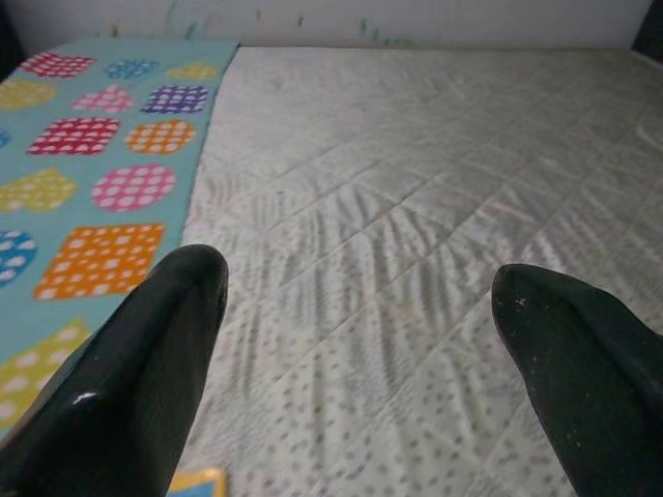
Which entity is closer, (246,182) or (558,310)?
(558,310)

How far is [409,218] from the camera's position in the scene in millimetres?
629

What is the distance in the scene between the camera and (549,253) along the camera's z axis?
58.5 centimetres

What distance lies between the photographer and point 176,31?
3.898 feet

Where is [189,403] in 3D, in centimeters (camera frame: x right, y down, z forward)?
(-2.8, 2.9, 8.0)

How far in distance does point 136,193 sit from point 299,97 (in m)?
0.449

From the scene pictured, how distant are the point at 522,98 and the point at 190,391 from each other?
1.100 metres

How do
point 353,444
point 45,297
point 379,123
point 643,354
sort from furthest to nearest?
point 379,123 → point 45,297 → point 353,444 → point 643,354

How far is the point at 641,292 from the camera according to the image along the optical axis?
535 mm

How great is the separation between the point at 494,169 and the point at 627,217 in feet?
0.713

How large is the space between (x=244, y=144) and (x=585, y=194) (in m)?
0.600

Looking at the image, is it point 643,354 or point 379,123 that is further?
point 379,123

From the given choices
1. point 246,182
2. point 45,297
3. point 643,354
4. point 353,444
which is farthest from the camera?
point 246,182

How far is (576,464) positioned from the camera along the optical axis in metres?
0.072

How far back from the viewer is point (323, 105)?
917mm

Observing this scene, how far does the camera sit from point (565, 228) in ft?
2.058

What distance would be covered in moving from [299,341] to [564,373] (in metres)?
0.402

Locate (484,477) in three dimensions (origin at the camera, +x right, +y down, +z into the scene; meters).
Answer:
(0.127, 0.196, 0.363)

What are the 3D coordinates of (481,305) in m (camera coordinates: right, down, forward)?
(0.174, 0.067, 0.507)

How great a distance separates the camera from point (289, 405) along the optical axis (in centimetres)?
40.5

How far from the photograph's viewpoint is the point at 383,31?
1236mm

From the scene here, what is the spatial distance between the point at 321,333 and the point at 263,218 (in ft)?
0.730

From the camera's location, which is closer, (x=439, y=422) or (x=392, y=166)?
(x=439, y=422)
